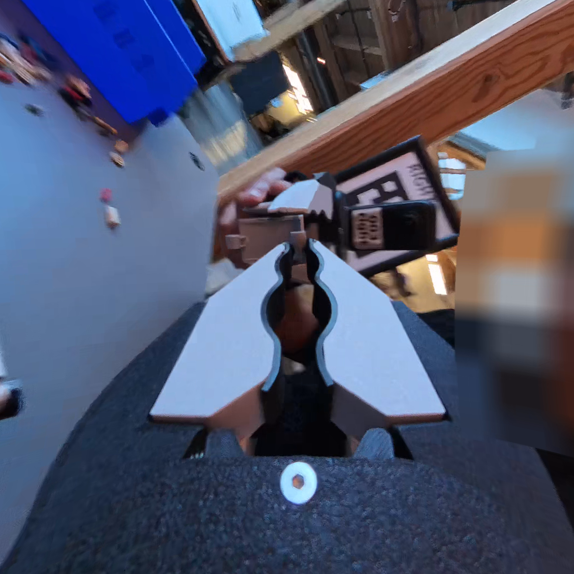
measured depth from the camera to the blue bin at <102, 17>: 12 in
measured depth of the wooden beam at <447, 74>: 27 in
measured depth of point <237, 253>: 12 in
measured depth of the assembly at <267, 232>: 6 in
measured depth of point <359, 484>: 2 in
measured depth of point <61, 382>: 7 in
